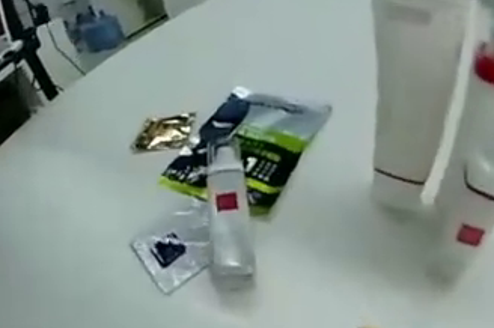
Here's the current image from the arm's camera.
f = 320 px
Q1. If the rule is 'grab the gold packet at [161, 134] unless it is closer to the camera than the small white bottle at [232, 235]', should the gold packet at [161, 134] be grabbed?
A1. yes

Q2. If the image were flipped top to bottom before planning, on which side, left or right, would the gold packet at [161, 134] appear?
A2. left

